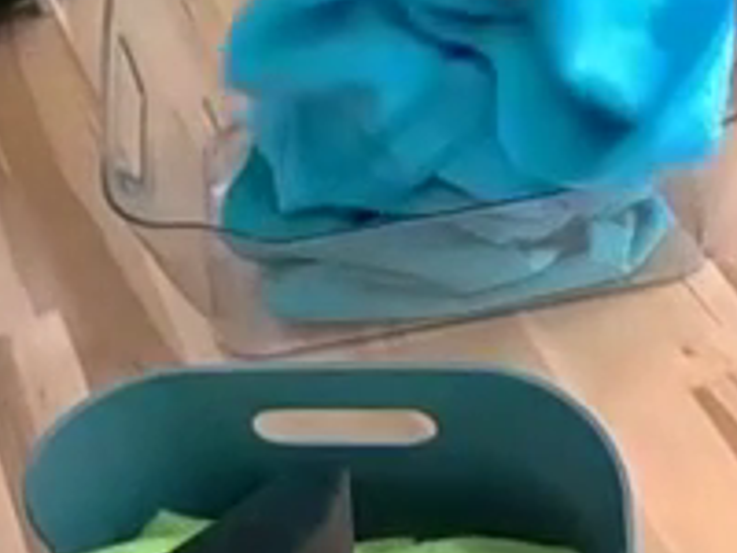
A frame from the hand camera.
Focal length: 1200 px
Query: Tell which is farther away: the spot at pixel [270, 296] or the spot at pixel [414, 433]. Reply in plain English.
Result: Looks like the spot at pixel [270, 296].
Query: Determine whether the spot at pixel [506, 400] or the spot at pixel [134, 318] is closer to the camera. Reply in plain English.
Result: The spot at pixel [506, 400] is nearer the lens.
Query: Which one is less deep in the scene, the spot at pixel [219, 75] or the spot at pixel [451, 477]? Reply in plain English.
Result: Looks like the spot at pixel [451, 477].
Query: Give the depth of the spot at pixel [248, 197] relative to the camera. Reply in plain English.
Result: The spot at pixel [248, 197] sits about 527 millimeters away.
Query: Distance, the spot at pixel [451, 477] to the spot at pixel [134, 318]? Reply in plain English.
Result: roughly 206 millimeters
